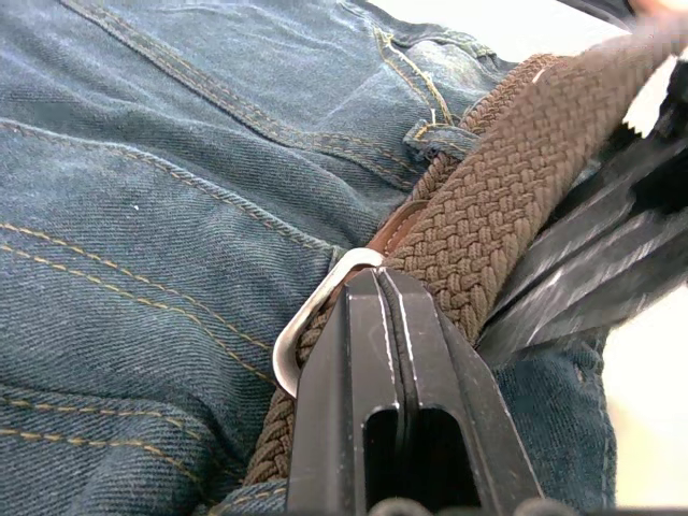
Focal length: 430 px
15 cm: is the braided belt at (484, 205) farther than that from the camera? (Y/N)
N

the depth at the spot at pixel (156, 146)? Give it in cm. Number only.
13.7

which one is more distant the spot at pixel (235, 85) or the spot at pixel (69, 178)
spot at pixel (235, 85)

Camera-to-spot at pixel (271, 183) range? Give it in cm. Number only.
13.9

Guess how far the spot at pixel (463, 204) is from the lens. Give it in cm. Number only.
10.7

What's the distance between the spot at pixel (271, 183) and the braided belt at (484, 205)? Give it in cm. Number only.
6.9

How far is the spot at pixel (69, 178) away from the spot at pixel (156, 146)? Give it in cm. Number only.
2.9

